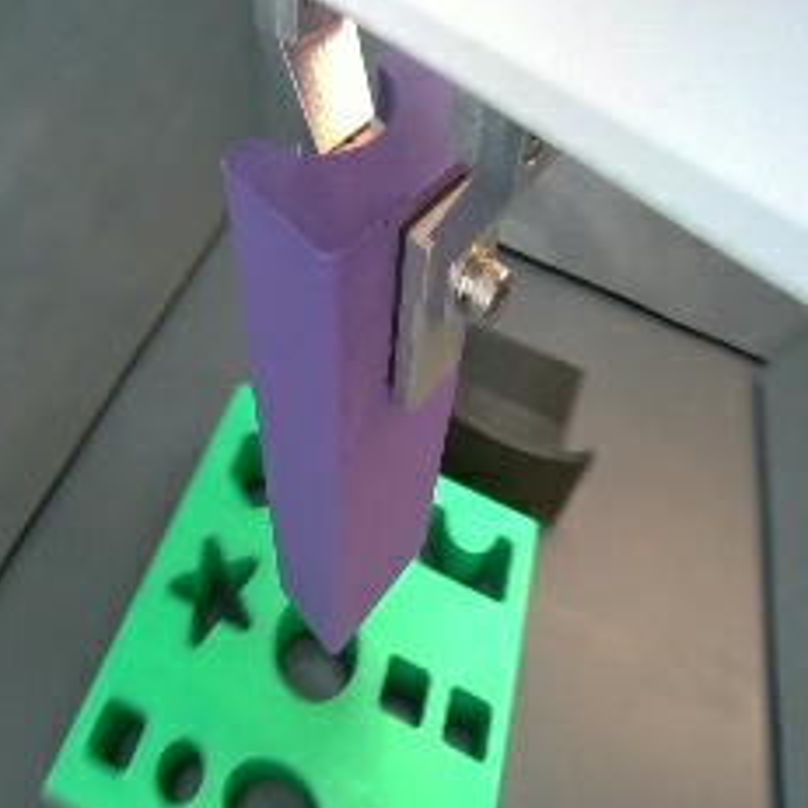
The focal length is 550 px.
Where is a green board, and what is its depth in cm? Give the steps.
Location: (201, 708)
Endpoints: (137, 598), (498, 768)
Size in the image = sqrt((498 - 137)**2 + (768 - 598)**2) = 399 px
True size ~ 22.5 cm
Depth = focal length * true size / size in the image = 550 * 22.5 / 399 = 31.0 cm
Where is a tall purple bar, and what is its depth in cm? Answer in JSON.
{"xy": [351, 470], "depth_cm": 16.2}
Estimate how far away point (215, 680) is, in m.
0.316
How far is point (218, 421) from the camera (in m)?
0.455
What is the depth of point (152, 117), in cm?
42.3
